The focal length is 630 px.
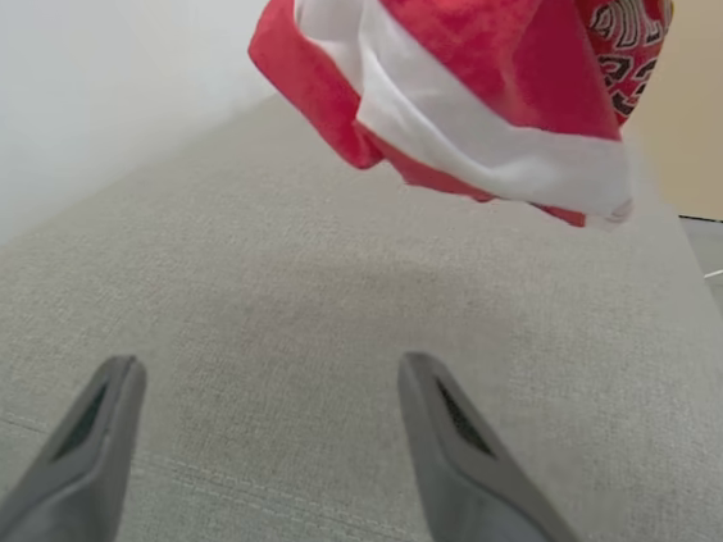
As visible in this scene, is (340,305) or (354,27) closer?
(354,27)

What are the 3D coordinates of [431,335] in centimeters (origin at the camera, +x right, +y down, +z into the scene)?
(3.8, 3.6, 35.6)

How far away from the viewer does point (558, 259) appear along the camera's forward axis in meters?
0.438

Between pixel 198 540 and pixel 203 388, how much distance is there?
0.250 ft

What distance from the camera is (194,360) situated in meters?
0.330

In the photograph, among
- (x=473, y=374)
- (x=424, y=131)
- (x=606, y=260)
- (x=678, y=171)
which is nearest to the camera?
(x=424, y=131)

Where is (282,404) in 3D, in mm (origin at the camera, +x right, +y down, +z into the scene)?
(-40, 68, 310)

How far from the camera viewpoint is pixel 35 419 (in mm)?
305

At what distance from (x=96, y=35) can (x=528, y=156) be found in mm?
628

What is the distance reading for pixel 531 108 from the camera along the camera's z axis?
0.751 ft

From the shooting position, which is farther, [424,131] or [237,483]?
[237,483]

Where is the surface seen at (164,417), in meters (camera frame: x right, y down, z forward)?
(-0.100, 0.075, 0.304)

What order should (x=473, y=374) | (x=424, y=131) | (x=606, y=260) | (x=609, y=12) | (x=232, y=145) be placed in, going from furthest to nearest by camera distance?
(x=232, y=145)
(x=606, y=260)
(x=473, y=374)
(x=609, y=12)
(x=424, y=131)

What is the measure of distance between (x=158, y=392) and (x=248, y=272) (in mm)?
109

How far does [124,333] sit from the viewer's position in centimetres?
34.4

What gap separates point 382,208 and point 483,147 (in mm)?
265

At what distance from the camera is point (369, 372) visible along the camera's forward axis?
0.329m

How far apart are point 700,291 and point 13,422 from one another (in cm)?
45.2

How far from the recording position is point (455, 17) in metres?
0.200

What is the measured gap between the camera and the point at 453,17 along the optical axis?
0.200 m

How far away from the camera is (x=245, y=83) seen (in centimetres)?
110.4

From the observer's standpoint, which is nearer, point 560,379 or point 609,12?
point 609,12

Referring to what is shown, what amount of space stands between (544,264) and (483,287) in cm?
5.4
